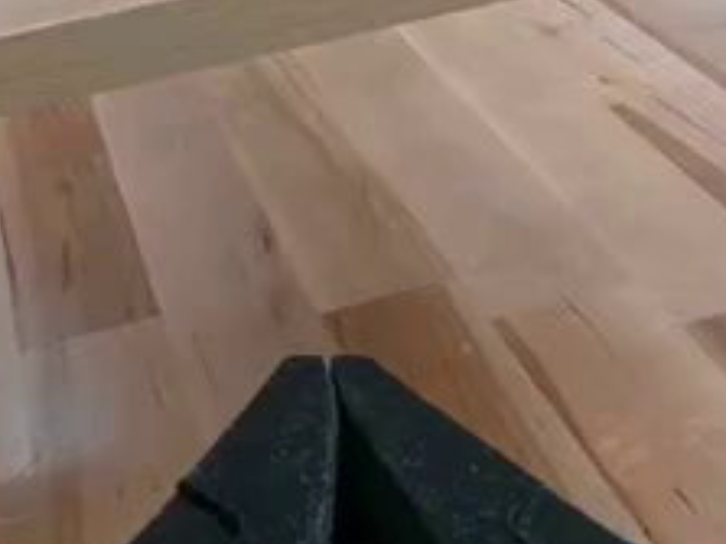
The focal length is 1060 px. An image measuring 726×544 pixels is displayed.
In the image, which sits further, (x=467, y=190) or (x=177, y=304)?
(x=467, y=190)

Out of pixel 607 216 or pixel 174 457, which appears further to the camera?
pixel 607 216

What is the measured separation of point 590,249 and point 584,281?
1.7 cm

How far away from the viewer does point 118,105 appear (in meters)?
0.424

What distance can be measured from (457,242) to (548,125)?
0.254 feet

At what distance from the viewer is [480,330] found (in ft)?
1.015

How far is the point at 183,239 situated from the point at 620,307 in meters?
0.139

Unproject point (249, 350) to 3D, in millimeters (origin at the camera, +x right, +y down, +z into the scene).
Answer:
(-34, 22, 307)

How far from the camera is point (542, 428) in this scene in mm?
280

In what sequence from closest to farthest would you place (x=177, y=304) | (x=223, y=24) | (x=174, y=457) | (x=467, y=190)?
(x=223, y=24), (x=174, y=457), (x=177, y=304), (x=467, y=190)

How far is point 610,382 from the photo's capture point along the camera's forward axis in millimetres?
291

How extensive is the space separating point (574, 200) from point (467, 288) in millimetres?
58

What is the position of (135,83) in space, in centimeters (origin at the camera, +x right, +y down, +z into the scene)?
(-3.3, -2.7, 14.9)

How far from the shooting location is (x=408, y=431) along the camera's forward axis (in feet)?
0.285

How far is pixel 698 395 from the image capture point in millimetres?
286

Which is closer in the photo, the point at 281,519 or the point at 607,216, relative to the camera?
the point at 281,519

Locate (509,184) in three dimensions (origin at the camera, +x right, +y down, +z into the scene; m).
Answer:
(0.048, -0.030, 0.366)

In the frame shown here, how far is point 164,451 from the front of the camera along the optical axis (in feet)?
0.909

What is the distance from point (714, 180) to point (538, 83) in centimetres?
8.5

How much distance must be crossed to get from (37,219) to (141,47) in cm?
23.1

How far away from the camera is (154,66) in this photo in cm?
14.9

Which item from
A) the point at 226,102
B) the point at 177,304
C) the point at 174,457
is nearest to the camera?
the point at 174,457

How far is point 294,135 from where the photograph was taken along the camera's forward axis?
15.67 inches
